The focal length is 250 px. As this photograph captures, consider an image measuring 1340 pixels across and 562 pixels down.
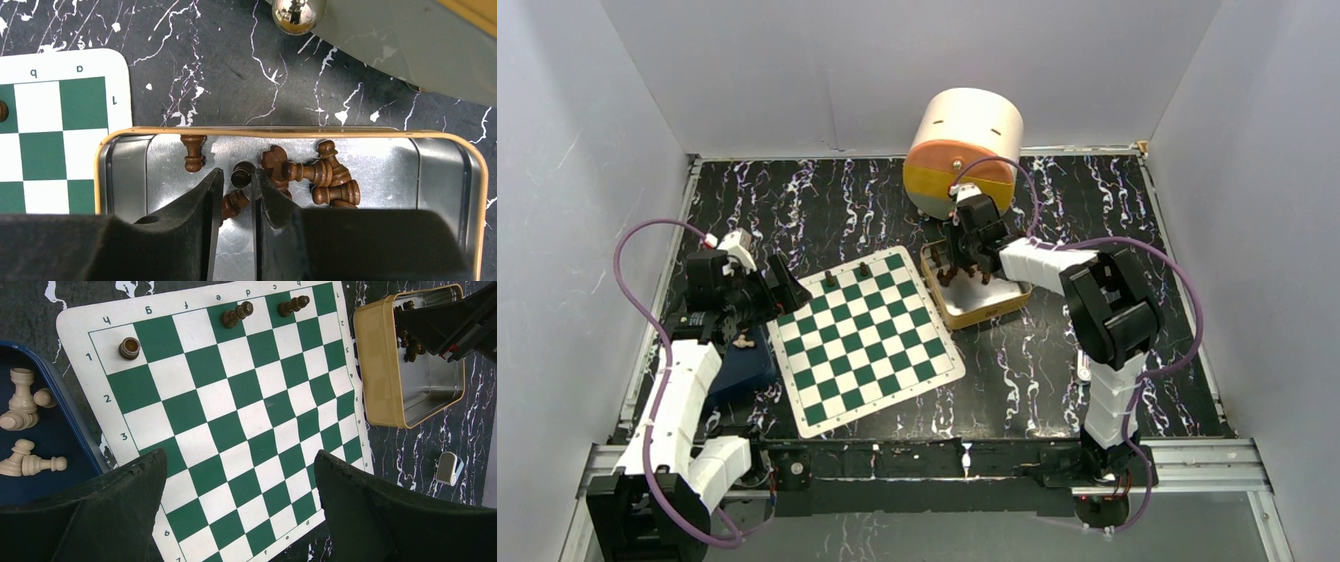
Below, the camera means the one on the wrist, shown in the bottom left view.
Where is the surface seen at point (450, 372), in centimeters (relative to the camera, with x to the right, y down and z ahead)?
(35.8, -8.9, 43.4)

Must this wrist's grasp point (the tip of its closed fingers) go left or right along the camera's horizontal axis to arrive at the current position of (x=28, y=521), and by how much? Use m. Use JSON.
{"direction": "left", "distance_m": 0.043}

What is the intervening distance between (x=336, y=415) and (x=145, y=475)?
0.991ft

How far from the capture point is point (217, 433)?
27.6 cm

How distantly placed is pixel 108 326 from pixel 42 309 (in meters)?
0.045

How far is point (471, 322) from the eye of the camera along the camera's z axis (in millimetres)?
288

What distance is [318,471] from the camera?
0.139 m

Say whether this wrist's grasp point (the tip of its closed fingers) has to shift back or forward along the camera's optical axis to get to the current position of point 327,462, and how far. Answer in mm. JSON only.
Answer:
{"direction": "back", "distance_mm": 24}

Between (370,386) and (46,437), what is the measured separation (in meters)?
0.389

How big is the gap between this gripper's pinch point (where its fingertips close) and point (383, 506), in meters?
0.086

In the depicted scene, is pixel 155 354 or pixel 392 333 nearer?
pixel 155 354

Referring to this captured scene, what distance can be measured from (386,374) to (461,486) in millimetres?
450

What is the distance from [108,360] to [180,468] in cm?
12.3

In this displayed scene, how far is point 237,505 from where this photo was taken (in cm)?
29.8

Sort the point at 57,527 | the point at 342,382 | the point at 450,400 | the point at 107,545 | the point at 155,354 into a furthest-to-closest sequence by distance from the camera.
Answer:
the point at 450,400 > the point at 342,382 > the point at 155,354 > the point at 107,545 > the point at 57,527

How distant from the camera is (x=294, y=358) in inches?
12.41

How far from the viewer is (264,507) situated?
1.044 feet

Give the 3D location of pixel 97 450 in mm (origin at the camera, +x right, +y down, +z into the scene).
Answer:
(-119, 22, 205)

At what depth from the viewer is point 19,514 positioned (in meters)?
0.051

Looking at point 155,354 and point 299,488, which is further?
point 299,488

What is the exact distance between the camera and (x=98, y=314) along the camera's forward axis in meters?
0.213

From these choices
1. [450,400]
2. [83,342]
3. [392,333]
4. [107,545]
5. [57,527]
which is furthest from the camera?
[450,400]

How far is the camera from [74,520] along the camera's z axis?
6.7 cm

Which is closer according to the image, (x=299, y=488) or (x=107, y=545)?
(x=107, y=545)

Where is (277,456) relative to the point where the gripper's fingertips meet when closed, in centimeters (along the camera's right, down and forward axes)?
(4.4, 2.3, 16.8)

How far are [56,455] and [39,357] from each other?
0.296 feet

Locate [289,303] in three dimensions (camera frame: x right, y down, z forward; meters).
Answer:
(0.051, -0.134, 0.280)
